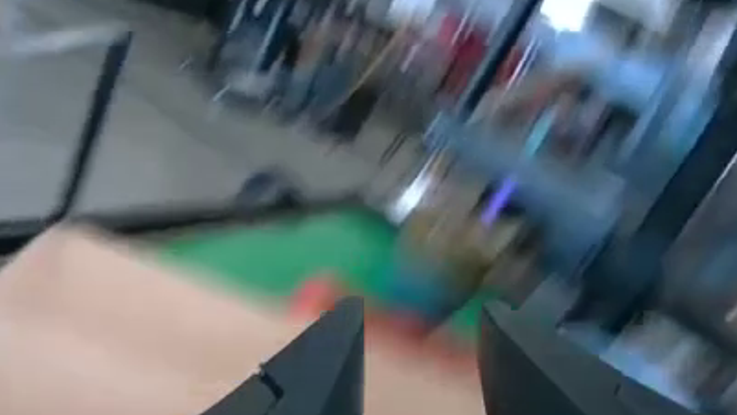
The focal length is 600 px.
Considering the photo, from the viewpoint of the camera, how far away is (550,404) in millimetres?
72

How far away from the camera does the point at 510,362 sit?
8.6 cm

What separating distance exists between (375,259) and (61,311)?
50.4cm

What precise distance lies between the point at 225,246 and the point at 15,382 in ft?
1.121

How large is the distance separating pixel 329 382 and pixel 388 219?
932 mm

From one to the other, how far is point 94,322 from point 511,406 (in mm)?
328

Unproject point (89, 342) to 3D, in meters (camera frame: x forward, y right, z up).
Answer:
(0.338, -0.160, -0.078)

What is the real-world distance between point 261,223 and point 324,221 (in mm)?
141

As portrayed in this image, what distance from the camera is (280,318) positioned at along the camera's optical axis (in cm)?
45.9

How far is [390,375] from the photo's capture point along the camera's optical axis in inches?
18.65

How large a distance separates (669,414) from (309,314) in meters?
0.502

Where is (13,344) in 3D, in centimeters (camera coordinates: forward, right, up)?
(31.0, -18.7, -7.2)

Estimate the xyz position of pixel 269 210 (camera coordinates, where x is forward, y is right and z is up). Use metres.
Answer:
(0.749, -0.125, -0.004)

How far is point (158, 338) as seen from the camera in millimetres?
371

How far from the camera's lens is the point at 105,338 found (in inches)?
13.71

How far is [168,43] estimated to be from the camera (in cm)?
433.4

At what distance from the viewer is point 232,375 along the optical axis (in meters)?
0.374

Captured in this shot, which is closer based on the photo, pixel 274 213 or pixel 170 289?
pixel 170 289

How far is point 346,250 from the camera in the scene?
31.05 inches
